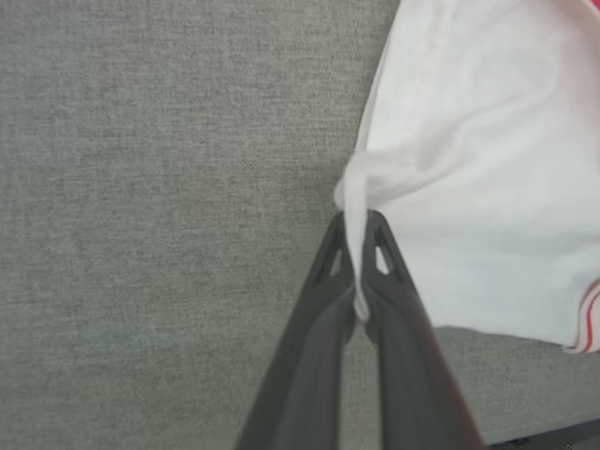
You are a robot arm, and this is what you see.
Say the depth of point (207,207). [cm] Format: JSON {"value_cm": 12.6}
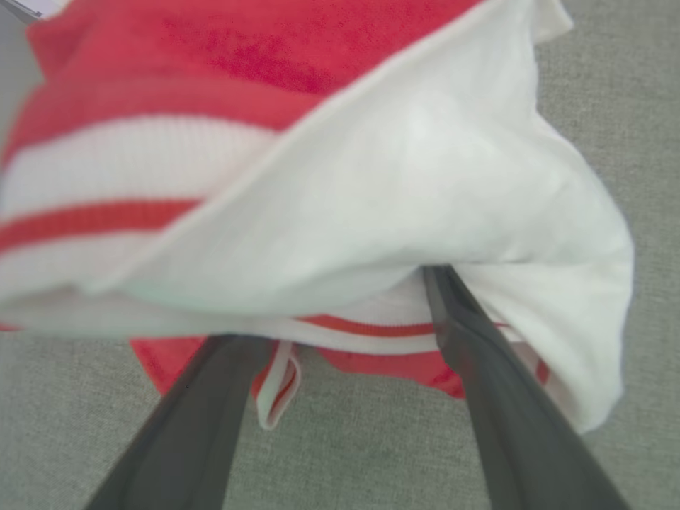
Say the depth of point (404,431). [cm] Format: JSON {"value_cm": 10.8}
